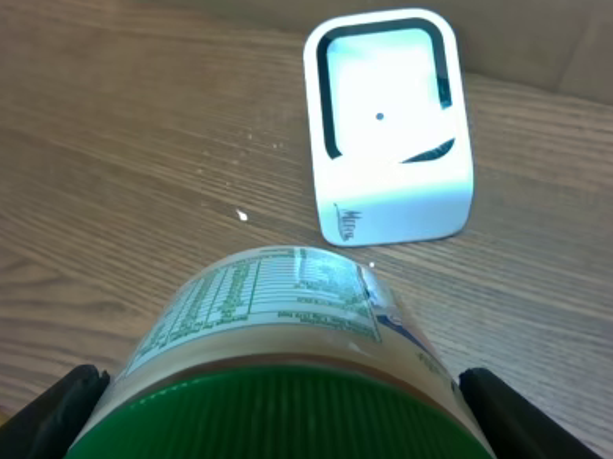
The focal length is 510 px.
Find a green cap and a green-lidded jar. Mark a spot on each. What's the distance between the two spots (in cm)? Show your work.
Green cap: pixel (299, 429), depth ≈ 5.9 cm
Green-lidded jar: pixel (282, 392), depth ≈ 6.2 cm
Difference in the image plane ≈ 0.4 cm
Depth difference = 6.2 - 5.9 = 0.3 cm
Distance = √(difference in the image plane² + depth difference²) = √(0.4² + 0.3²) = 0.5 cm
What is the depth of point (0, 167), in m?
0.398
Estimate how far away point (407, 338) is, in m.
0.082
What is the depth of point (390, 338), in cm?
7.8
